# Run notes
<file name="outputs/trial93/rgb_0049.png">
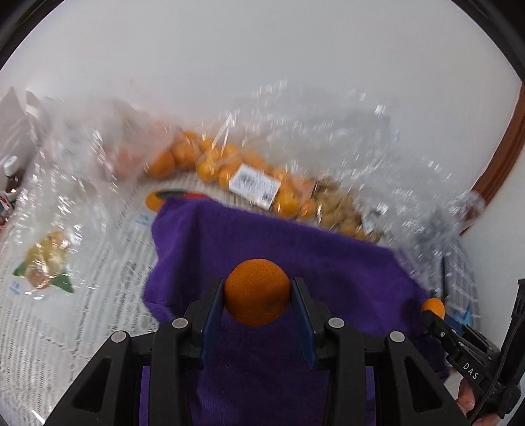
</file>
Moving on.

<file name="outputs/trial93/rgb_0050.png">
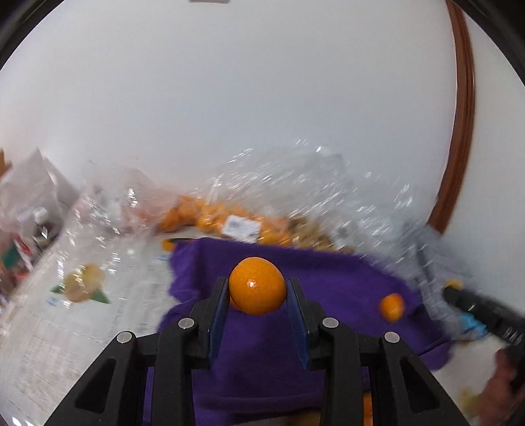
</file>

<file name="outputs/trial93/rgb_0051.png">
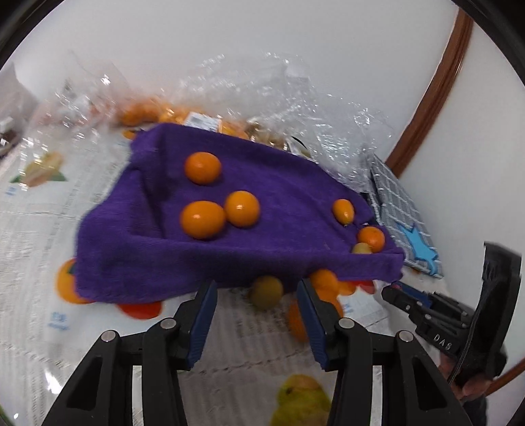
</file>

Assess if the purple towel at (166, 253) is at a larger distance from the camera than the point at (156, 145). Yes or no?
no

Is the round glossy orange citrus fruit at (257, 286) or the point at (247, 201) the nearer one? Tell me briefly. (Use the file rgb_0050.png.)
The closer one is the round glossy orange citrus fruit at (257, 286).

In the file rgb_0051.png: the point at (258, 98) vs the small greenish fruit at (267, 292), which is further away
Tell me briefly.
the point at (258, 98)

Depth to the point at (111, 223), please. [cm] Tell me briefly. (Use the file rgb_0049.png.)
Roughly 17.5 cm from the viewpoint.

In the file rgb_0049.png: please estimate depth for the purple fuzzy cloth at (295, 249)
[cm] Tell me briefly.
Depth: 22.0 cm.

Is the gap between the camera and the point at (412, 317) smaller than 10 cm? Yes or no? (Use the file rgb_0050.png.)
no

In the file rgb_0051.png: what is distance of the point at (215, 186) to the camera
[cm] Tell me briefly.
Estimated at 23.7 cm.

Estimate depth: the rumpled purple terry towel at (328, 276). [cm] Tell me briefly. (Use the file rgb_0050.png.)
29.9 cm from the camera.

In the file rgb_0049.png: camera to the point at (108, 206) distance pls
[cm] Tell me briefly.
The depth is 17.1 cm.

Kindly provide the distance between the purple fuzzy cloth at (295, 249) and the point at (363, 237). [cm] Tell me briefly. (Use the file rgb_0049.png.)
That's roughly 11.8 cm.

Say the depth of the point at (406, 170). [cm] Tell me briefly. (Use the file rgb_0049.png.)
Roughly 25.0 cm from the viewpoint.

